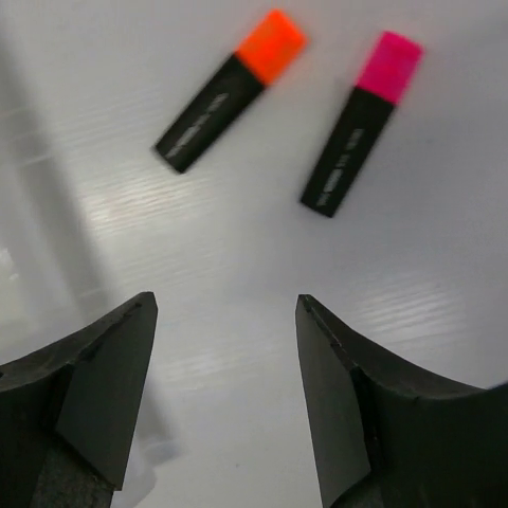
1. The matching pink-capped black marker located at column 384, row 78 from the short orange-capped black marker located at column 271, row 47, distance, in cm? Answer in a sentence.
A string stretched from the matching pink-capped black marker located at column 384, row 78 to the short orange-capped black marker located at column 271, row 47 would measure 6.5cm.
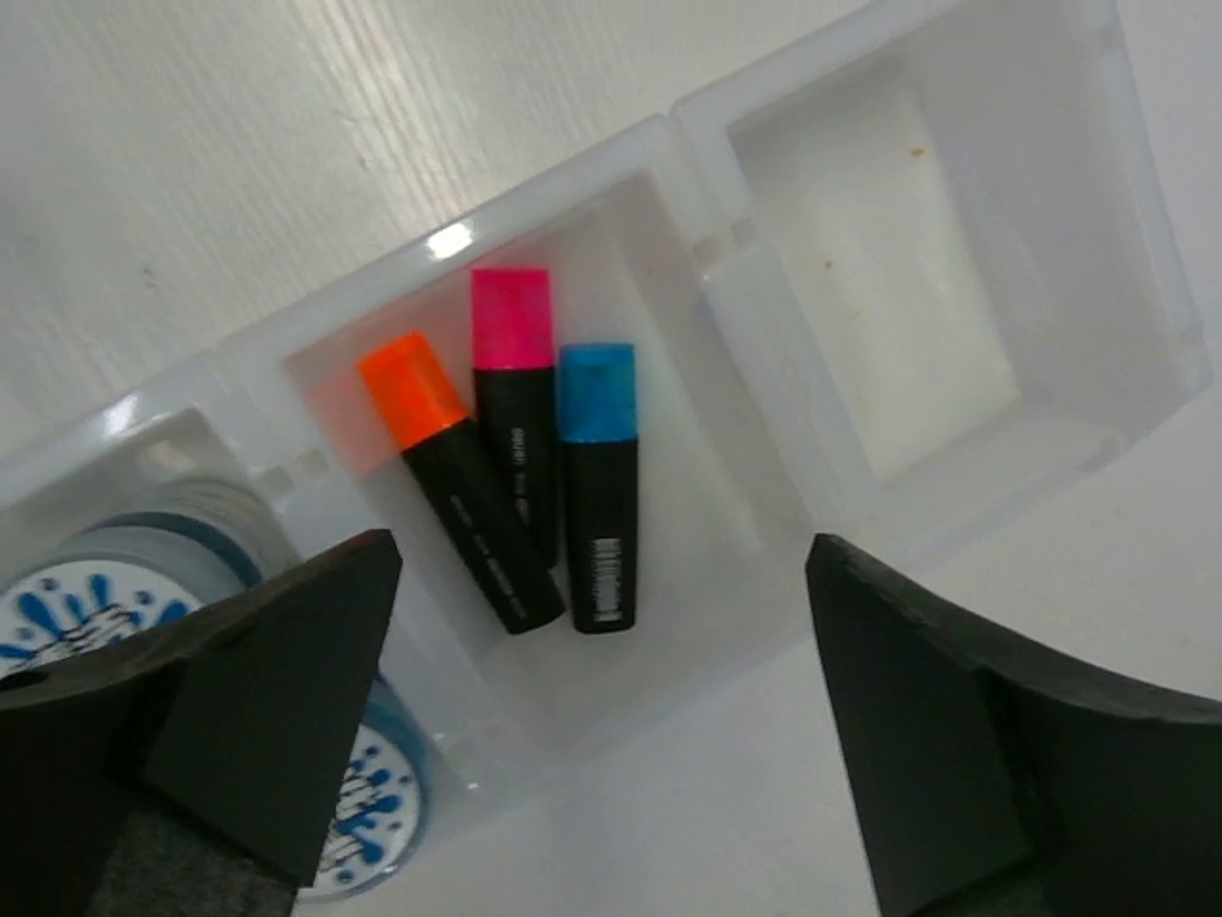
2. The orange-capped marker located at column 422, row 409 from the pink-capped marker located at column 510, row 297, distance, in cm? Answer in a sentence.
A string stretched from the orange-capped marker located at column 422, row 409 to the pink-capped marker located at column 510, row 297 would measure 4.5cm.
